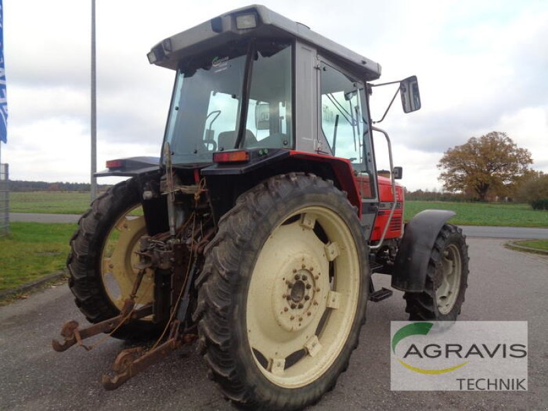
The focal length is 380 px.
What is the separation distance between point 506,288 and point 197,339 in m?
5.41

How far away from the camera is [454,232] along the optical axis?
13.6ft

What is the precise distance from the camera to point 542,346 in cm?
356

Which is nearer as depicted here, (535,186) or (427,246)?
(427,246)

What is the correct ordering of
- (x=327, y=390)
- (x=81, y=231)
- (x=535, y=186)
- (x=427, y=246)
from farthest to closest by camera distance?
1. (x=535, y=186)
2. (x=427, y=246)
3. (x=81, y=231)
4. (x=327, y=390)

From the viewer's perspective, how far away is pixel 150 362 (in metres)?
2.24

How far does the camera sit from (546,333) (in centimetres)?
393

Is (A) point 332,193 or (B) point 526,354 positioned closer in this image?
(A) point 332,193

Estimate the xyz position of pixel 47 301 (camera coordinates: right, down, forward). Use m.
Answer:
(-2.87, 1.22, 4.87)

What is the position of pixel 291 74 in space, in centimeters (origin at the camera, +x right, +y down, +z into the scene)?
(13, -97, 285)

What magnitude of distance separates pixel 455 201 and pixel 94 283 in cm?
5902

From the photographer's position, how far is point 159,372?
292cm

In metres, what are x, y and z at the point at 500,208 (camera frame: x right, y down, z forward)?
(24.56, 0.33, 41.66)

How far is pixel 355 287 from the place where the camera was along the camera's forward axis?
2.88m

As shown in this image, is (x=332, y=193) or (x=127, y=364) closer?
(x=127, y=364)

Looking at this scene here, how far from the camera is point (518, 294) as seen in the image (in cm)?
569

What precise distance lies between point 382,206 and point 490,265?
574cm

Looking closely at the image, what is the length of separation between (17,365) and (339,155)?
3.14 meters

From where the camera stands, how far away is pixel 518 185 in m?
55.0

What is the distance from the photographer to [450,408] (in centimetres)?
253

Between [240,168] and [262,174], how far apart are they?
433 mm

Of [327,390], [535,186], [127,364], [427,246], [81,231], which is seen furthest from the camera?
[535,186]

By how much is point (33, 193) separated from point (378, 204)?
165ft
